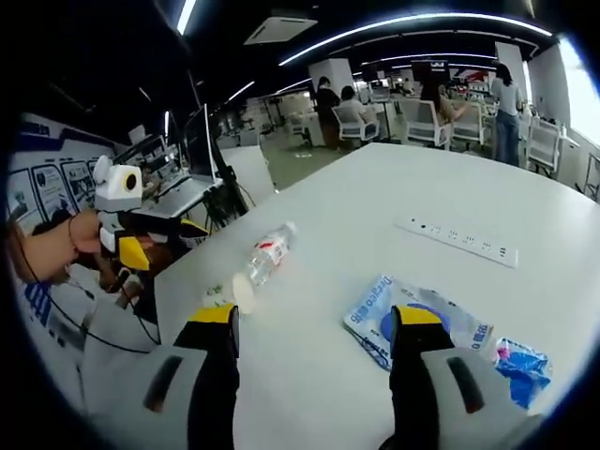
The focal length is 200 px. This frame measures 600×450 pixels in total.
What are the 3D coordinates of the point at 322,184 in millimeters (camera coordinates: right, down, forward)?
(41, -121, 696)

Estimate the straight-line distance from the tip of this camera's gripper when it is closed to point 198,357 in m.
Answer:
0.093

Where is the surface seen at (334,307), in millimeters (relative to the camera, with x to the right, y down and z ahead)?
(38, 142, 294)

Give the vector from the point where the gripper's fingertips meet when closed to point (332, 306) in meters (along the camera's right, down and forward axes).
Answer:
(0.024, 0.086, 0.169)

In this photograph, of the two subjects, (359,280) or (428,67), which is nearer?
(359,280)

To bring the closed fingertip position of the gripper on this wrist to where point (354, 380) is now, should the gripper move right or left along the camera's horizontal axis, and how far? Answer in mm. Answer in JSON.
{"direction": "right", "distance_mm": 45}

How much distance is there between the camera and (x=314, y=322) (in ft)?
0.914

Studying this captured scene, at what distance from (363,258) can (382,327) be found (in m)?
0.153

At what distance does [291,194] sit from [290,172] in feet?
8.616

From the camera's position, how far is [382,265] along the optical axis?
337mm

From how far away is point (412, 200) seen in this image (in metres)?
0.476

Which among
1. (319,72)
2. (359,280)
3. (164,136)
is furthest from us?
(319,72)

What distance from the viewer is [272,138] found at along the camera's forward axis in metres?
4.907

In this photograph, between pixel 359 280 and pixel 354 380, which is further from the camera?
pixel 359 280

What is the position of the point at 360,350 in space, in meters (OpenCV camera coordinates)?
(0.068, 0.181, 0.221)

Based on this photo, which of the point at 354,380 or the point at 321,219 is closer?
the point at 354,380

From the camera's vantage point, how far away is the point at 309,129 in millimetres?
4138

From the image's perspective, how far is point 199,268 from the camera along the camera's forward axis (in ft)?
1.506

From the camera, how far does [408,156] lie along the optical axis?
0.743 meters

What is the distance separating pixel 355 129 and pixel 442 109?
131.9 cm

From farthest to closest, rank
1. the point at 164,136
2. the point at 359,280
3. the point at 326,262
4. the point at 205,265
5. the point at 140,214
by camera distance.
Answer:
the point at 164,136 → the point at 205,265 → the point at 326,262 → the point at 359,280 → the point at 140,214

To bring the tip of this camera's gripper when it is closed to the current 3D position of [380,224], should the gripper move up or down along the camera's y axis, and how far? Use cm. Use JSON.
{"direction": "up", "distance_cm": 4.1}

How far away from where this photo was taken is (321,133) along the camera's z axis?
12.853 feet

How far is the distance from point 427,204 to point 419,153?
439 millimetres

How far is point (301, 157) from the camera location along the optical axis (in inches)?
154.71

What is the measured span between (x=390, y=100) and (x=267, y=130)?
332.1 centimetres

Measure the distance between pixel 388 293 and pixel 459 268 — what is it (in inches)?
5.84
